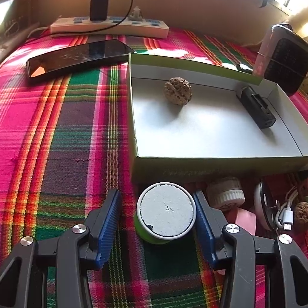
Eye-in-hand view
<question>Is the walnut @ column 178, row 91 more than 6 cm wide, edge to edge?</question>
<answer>no</answer>
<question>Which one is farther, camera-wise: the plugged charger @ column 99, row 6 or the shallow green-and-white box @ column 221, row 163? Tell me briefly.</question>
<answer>The plugged charger is more distant.</answer>
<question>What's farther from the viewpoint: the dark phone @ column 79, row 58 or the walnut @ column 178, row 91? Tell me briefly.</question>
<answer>Probably the dark phone.</answer>
